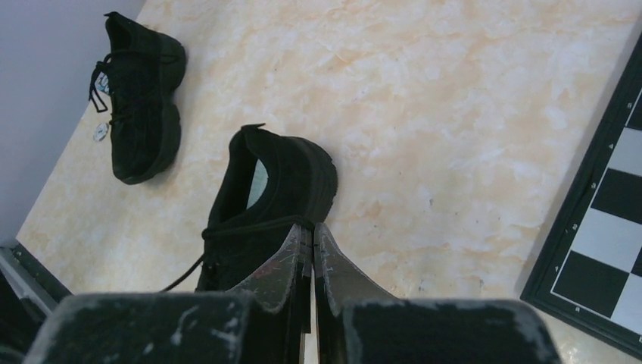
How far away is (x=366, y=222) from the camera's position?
0.343m

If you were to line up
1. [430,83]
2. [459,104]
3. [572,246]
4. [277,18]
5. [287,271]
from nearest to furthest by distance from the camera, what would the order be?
[287,271], [572,246], [459,104], [430,83], [277,18]

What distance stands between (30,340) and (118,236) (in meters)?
0.329

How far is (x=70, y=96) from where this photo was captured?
70.5cm

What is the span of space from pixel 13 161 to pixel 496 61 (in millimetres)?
872

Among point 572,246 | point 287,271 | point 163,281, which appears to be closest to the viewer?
point 287,271

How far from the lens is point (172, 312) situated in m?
0.032

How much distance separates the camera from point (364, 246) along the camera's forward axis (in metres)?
0.336

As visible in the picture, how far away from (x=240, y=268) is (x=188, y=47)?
47.4cm

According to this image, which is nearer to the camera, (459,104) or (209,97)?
(459,104)

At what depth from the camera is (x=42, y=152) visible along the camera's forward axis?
2.264ft

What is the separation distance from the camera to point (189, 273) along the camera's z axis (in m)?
0.420

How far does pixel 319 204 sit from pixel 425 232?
0.356 ft

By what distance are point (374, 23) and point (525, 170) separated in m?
0.263

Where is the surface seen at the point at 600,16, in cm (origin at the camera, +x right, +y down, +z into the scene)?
(26.7, -16.0, 30.9)

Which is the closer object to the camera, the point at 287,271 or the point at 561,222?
the point at 287,271

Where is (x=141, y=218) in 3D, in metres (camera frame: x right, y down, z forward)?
(-0.274, 0.051, 0.497)

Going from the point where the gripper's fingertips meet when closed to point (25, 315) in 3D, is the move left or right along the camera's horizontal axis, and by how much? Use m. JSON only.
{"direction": "left", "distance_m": 0.186}

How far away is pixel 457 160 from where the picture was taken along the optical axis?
32.3cm

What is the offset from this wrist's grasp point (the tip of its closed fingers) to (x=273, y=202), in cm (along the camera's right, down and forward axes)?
(-3.9, -0.4, 14.7)

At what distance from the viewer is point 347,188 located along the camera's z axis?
0.365m

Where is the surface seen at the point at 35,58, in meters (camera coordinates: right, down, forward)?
(-0.568, -0.251, 0.644)

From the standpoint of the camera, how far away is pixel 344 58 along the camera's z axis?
0.427 meters

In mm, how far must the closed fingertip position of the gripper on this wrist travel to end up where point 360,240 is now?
199

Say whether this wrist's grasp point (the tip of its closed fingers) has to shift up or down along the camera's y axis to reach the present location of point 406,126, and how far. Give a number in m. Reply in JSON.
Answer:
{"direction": "up", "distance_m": 0.084}

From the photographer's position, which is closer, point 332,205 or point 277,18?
point 332,205

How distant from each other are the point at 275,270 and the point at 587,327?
0.837 feet
